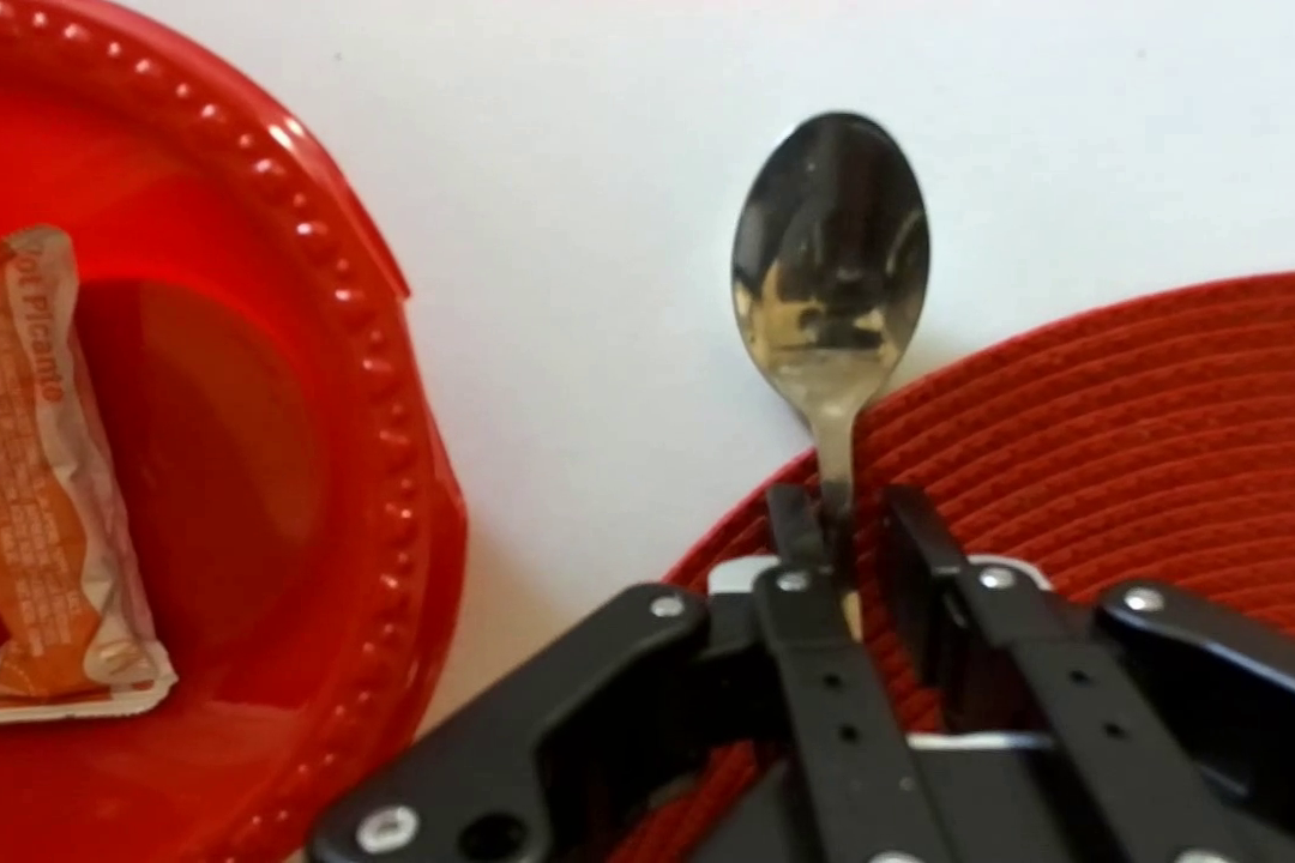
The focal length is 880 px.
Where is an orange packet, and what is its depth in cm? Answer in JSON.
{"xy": [30, 480], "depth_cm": 16.0}
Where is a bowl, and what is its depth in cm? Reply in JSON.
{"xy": [379, 400], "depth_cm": 12.7}
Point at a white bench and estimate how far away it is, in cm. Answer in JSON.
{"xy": [590, 240], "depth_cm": 17.2}
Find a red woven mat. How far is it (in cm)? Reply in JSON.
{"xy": [1211, 456], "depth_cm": 17.3}
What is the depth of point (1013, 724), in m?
0.100
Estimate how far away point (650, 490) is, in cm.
17.5
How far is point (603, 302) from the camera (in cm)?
17.3
